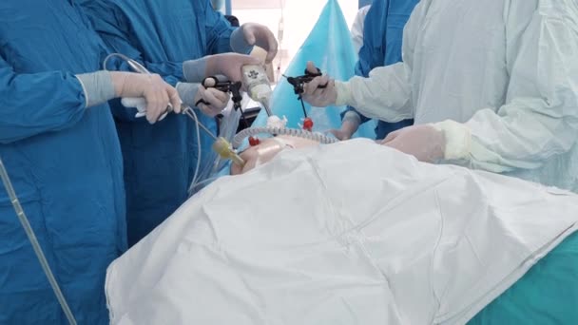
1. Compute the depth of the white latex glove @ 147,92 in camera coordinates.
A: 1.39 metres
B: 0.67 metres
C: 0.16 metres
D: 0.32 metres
A
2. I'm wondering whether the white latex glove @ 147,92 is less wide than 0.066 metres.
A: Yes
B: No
B
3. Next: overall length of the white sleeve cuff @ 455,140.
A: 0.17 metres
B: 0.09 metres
B
